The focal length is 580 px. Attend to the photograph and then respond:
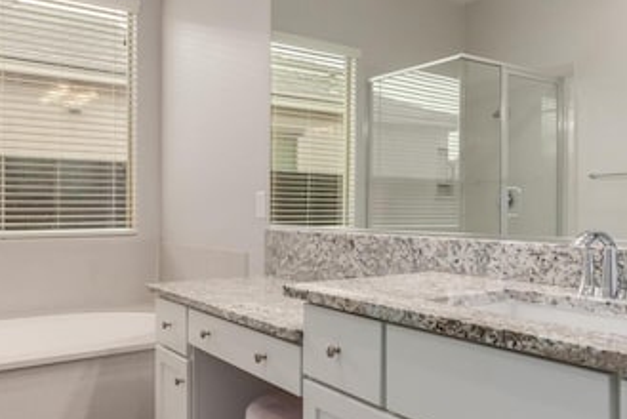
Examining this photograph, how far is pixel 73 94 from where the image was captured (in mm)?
3202

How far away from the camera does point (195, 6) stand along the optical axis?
3017 mm

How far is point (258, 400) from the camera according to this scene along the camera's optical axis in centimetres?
183

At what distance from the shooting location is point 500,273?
5.01 ft

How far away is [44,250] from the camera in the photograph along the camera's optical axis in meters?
3.10

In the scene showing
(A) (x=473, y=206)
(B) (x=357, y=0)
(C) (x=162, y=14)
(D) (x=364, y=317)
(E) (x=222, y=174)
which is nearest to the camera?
(D) (x=364, y=317)

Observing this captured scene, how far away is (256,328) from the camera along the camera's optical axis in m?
1.52

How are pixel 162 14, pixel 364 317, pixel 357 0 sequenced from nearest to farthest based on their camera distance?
1. pixel 364 317
2. pixel 357 0
3. pixel 162 14

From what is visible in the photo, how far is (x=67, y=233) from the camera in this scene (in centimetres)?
317

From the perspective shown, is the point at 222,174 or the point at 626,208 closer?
the point at 626,208

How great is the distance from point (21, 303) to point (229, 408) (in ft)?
5.40

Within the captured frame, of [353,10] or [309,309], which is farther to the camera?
[353,10]

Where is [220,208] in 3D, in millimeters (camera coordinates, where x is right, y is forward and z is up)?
(-460, 2813, 7)

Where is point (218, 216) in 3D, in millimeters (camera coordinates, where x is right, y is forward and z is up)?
(-473, 2831, -31)

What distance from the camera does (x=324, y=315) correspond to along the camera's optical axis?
1278mm

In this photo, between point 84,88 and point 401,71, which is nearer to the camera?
point 401,71

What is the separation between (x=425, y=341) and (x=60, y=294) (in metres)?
2.64

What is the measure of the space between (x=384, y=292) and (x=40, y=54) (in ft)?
8.75

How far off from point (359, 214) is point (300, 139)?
45 cm

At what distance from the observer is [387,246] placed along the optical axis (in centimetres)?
187

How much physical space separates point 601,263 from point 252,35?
178 centimetres

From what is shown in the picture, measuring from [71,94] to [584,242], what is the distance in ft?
9.28

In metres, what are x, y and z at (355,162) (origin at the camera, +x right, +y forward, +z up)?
(0.15, 2.10, 0.17)
